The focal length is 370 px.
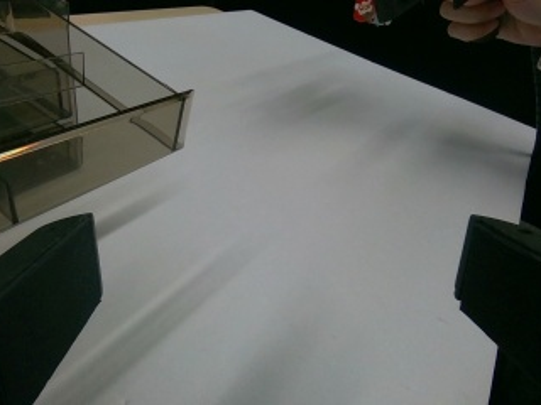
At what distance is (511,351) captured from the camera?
7.2 centimetres

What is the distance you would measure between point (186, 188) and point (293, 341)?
12.7 centimetres

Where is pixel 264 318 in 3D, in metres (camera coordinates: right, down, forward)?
(-0.003, 0.061, 0.193)

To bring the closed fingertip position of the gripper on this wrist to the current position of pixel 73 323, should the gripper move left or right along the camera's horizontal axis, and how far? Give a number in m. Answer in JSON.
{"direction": "left", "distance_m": 0.044}

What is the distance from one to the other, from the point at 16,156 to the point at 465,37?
391 millimetres

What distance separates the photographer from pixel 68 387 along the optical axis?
143 millimetres

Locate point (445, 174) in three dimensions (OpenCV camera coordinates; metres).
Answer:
(0.169, -0.027, 0.368)

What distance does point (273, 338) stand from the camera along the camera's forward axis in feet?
0.608

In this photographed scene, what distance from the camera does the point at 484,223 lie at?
0.080 m

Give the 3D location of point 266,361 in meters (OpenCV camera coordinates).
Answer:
(-0.002, 0.076, 0.175)

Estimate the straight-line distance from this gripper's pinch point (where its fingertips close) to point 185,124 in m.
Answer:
0.075

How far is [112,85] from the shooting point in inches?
6.78

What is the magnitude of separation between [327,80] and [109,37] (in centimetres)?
27.4

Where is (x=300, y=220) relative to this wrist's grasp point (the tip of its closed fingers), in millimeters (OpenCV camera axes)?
(19, 5, 146)

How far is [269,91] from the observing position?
41.2 cm

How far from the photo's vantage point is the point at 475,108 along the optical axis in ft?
1.771

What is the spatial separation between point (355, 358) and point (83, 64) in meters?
0.205

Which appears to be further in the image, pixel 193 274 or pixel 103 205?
pixel 103 205

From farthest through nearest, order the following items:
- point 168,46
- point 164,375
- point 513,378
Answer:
1. point 168,46
2. point 164,375
3. point 513,378

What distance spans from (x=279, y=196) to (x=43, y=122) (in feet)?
0.526

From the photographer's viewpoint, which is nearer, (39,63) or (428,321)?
(39,63)

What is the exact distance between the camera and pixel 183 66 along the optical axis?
1.338 feet

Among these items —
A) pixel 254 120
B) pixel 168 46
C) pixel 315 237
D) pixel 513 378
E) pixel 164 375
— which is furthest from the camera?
pixel 168 46

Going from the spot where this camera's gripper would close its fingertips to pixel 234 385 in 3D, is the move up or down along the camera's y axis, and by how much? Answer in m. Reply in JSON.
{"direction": "down", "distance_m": 0.074}

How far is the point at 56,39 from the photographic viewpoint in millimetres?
181

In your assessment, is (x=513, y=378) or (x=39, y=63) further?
(x=39, y=63)

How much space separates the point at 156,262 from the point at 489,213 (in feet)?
0.940
